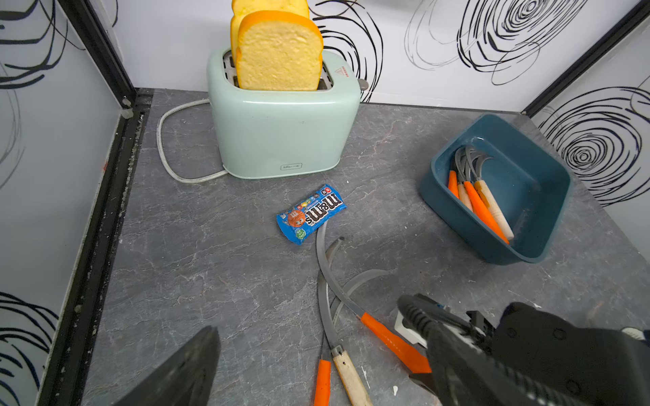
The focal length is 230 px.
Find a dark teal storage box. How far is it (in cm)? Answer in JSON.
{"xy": [526, 179], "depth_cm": 58.7}
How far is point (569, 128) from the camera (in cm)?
71.5
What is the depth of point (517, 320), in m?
0.17
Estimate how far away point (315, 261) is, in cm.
37.4
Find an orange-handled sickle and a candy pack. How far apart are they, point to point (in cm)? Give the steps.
Orange-handled sickle: pixel (323, 381), depth ≈ 28.9 cm
Candy pack: pixel (299, 222), depth ≈ 38.5 cm
Offset in the image plane ≈ 18.8 cm
Depth offset = 38.5 - 28.9 = 9.6 cm
Distance = sqrt(offset in the image plane^2 + depth offset^2) = sqrt(18.8^2 + 9.6^2) = 21.1 cm
